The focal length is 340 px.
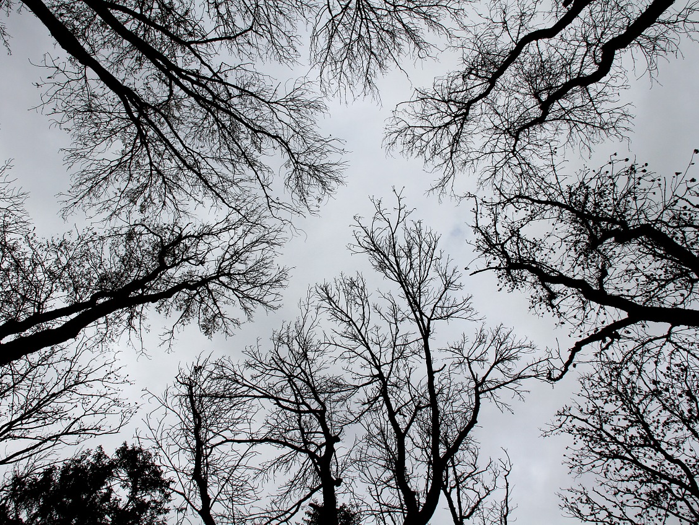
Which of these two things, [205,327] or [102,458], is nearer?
[205,327]

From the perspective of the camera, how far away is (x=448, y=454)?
19.0ft

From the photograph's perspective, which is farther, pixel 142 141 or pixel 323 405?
pixel 323 405

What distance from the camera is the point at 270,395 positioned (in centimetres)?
727

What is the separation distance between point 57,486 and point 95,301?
1249 centimetres

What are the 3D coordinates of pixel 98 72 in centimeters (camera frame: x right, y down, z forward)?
(-306, -229, 404)

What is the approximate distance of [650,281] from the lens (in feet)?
18.4

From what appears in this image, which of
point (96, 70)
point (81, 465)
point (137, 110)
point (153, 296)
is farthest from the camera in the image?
point (81, 465)

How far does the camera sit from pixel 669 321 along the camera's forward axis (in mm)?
4348

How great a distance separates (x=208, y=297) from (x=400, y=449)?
505 cm

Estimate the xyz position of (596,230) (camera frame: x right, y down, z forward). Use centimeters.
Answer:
(415, -54, 576)

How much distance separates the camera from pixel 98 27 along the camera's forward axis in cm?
504

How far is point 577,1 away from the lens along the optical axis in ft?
15.0

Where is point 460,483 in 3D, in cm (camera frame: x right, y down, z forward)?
(219, 439, 674)

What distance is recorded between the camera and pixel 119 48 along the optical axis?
17.4 ft

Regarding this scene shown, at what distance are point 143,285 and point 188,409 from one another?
128 inches

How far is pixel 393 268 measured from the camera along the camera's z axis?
26.4 feet

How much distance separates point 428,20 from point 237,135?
3.37m

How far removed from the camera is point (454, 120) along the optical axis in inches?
242

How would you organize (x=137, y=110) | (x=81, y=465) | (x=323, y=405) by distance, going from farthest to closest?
1. (x=81, y=465)
2. (x=323, y=405)
3. (x=137, y=110)

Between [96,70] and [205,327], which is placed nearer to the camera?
[96,70]

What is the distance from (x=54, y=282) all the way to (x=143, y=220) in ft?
8.02

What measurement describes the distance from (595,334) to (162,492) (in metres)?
17.8
